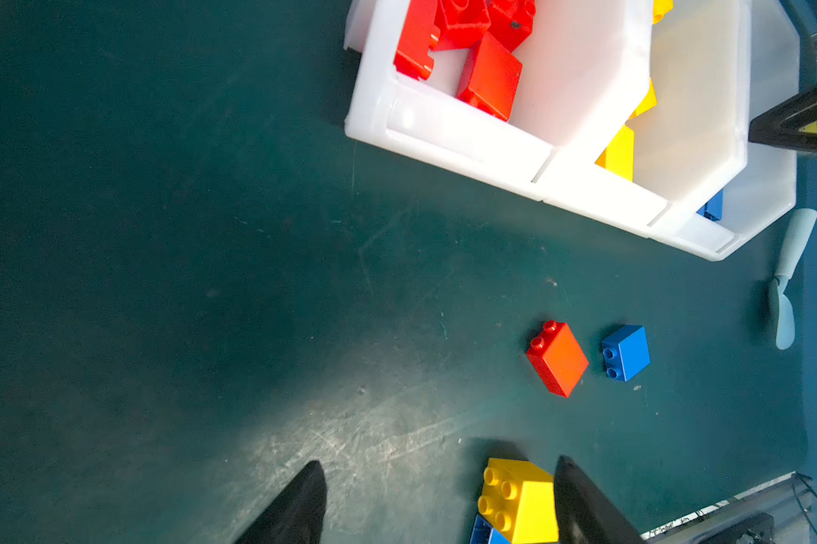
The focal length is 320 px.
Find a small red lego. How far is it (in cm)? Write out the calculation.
Position in the image: (555, 354)
Edge pixels: (542, 331), (574, 386)
Size in the image = √((574 − 542)² + (386 − 331)²) = 64 px
Physical size ≈ 4.3 cm
Depth = focal length × physical size / size in the image = 320 × 4.3 / 64 = 21.5 cm
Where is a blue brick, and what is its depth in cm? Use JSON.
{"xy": [625, 348], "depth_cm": 25.2}
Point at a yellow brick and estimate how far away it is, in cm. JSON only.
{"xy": [518, 491], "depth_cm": 17.9}
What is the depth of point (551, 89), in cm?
18.0
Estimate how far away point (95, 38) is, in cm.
11.6
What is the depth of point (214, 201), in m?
0.133
